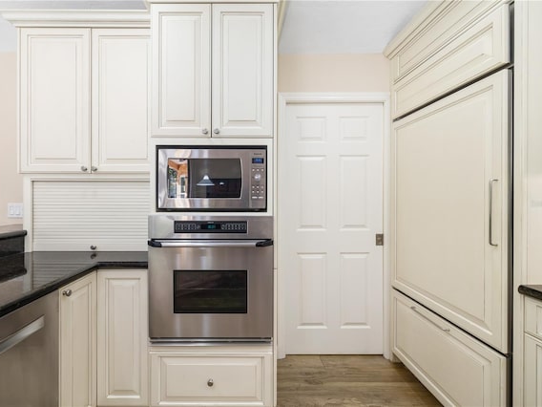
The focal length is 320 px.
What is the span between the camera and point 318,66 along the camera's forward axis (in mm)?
2629

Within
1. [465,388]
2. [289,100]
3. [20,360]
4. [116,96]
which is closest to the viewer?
[20,360]

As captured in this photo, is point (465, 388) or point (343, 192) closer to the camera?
point (465, 388)

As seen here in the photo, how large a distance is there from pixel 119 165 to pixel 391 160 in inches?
80.0

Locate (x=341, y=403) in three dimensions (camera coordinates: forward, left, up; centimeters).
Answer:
(206, -45, -129)

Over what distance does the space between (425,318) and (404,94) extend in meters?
1.58

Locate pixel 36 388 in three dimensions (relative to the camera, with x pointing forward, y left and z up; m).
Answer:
(1.36, 1.04, -0.82)

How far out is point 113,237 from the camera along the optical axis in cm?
223

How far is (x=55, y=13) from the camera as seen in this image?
1956mm

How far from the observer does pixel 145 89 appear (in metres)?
2.06

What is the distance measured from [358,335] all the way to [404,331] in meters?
0.44

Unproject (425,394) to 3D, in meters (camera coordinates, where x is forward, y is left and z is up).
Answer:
(2.19, -1.04, -1.29)

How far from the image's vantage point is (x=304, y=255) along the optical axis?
8.79 feet

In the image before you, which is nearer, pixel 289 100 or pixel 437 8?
pixel 437 8

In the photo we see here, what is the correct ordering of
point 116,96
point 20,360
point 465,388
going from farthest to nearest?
point 116,96 → point 465,388 → point 20,360

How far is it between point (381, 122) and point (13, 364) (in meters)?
2.77

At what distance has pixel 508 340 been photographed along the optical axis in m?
1.45

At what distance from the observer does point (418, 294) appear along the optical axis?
2158 millimetres

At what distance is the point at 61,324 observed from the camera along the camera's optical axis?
4.98 ft

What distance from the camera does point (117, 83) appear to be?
6.70 feet

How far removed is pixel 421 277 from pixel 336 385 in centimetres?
97

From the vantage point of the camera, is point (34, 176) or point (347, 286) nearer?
point (34, 176)

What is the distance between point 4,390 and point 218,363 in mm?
990
